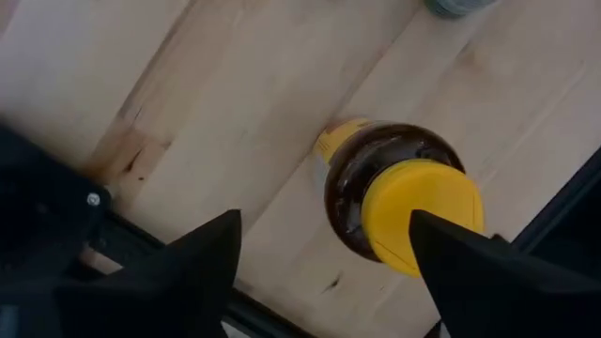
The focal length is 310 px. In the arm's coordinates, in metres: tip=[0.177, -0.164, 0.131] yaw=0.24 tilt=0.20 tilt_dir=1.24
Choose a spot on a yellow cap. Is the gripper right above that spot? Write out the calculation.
Yellow cap: at (399, 203)
Going straight down, the gripper lands at: (296, 163)
Offset right in the picture ≈ 0.029 m
Offset up in the picture ≈ 0.004 m
Picture right, in the arm's axes = (cos(yaw), sin(yaw)) = (cos(0.24), sin(0.24)) = (0.971, 0.238)
Picture up, in the arm's axes = (-sin(yaw), cos(yaw)) = (-0.238, 0.971)
Move = offset right · picture right + offset up · picture up = 0.029 · (0.971, 0.238) + 0.004 · (-0.238, 0.971) = (0.027, 0.011) m
New position = tip + move = (0.177, -0.164) + (0.027, 0.011) = (0.204, -0.153) m
Length of the move = √(0.027² + 0.011²) = 0.029 m
Lined up (within 0.02 m)? 0.029 ≥ 0.02, so no
